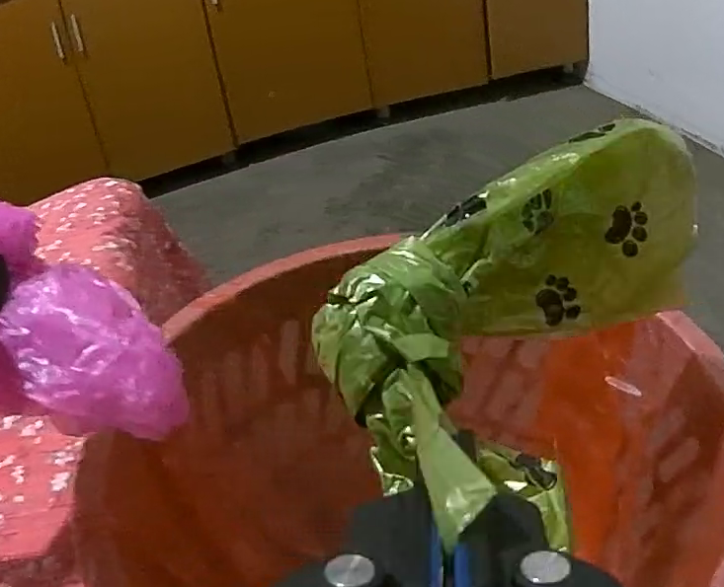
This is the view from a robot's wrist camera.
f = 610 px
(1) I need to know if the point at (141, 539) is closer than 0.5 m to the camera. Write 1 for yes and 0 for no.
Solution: 1
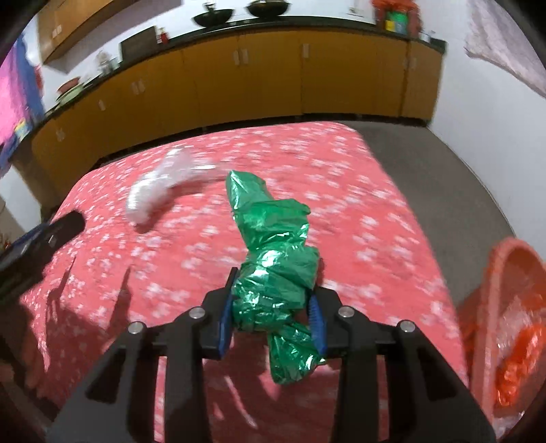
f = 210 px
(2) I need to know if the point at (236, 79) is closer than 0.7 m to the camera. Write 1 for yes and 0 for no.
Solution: 0
